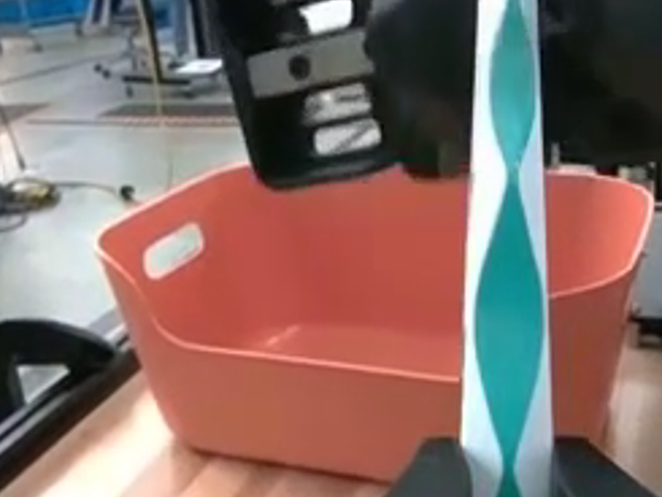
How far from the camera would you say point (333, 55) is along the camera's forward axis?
0.691ft

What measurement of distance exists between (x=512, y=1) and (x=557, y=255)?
1.356ft

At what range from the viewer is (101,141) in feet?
16.894

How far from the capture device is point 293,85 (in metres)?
0.216

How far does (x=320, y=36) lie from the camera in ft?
0.695

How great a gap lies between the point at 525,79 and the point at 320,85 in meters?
0.099

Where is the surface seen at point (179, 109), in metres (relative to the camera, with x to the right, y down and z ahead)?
(-0.914, -0.845, 5.637)

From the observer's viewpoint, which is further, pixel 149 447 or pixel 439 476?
pixel 149 447

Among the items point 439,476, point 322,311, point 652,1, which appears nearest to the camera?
point 439,476

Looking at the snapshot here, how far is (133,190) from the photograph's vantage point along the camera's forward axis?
4219 millimetres

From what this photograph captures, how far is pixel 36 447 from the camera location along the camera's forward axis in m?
0.500

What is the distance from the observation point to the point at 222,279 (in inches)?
22.60

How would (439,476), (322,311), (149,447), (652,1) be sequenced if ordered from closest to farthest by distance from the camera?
1. (439,476)
2. (652,1)
3. (149,447)
4. (322,311)

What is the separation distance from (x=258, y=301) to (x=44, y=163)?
4.453 meters

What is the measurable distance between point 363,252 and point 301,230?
0.146 ft

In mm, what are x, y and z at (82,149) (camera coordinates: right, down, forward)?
(-1327, -520, 4968)

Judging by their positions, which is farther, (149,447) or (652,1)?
(149,447)

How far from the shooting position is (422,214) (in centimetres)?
55.5

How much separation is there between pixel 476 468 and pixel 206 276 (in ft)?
1.556

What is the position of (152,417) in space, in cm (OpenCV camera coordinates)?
(-10.5, 10.2, 53.1)

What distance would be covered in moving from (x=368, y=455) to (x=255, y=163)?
0.770ft

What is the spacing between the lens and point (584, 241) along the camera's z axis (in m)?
0.507
